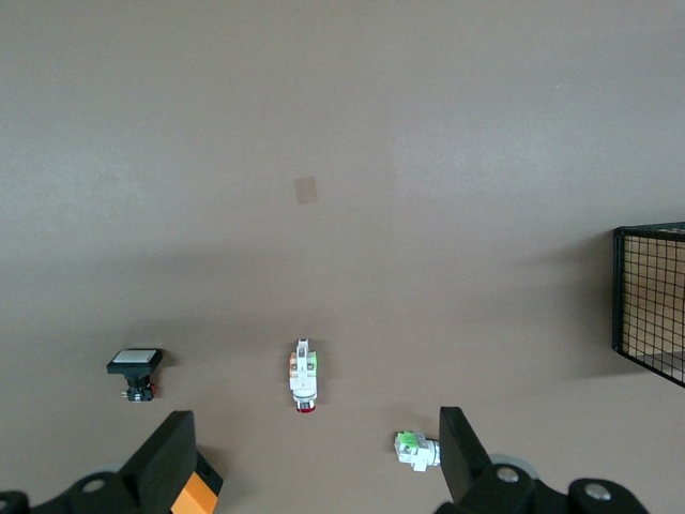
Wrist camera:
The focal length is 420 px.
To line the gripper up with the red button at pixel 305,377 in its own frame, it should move 3.6 centimetres to the left and 9.7 centimetres down.
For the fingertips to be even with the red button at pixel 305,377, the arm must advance 30.1 centimetres.
